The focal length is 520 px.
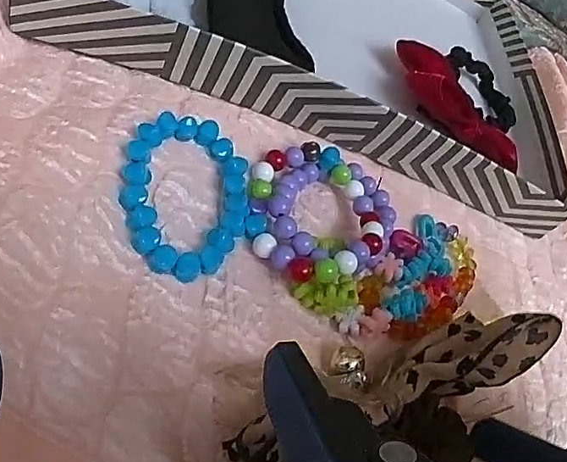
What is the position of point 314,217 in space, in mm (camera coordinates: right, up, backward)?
(14, 6, -230)

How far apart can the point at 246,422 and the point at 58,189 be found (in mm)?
107

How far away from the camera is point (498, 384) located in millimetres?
178

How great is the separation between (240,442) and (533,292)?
206 millimetres

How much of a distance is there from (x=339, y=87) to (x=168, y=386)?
145mm

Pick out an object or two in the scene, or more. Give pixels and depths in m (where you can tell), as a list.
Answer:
- brown scrunchie (433, 393): 0.187 m
- striped box (222, 63): 0.220 m
- blue bead bracelet (180, 203)
- black scrunchie (467, 91)
- purple bead bracelet (306, 215)

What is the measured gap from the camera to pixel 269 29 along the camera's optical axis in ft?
0.784

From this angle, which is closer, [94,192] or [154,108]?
[94,192]

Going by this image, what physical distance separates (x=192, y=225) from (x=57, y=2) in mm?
113

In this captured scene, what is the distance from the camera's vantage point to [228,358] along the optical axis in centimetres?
17.7

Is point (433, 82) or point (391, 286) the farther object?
point (433, 82)

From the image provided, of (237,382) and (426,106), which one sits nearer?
(237,382)

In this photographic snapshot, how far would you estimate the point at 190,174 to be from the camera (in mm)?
209

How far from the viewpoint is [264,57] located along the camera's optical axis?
0.708 ft

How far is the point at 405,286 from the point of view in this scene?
222mm

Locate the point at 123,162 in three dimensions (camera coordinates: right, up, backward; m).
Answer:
(-0.062, 0.027, -0.195)

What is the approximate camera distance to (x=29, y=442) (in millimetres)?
132

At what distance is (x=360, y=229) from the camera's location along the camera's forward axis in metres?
0.240
